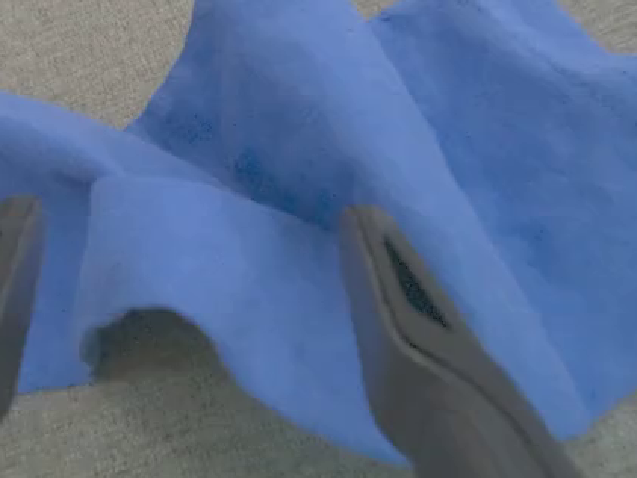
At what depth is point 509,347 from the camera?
0.426 feet

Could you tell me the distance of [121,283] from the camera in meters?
0.12

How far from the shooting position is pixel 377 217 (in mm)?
106

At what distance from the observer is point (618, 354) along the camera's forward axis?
0.15 m

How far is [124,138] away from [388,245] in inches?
3.31

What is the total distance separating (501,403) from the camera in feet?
0.27

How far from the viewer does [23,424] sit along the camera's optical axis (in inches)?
6.19

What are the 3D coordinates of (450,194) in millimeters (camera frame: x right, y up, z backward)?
(22, 8, -132)

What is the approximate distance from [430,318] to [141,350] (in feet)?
0.29

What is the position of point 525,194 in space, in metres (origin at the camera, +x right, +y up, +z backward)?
(0.040, 0.009, -0.159)

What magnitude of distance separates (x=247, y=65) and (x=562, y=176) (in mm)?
64

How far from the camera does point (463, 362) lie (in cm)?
8.6

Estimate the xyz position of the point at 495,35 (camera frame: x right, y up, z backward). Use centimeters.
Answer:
(3.8, 4.5, -17.0)

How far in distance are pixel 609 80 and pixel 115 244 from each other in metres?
0.10

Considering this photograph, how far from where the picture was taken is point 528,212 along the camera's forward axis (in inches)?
6.22

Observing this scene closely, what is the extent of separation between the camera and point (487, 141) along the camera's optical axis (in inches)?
6.45

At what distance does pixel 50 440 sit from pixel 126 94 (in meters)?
0.09

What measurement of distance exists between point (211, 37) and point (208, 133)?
0.02 meters
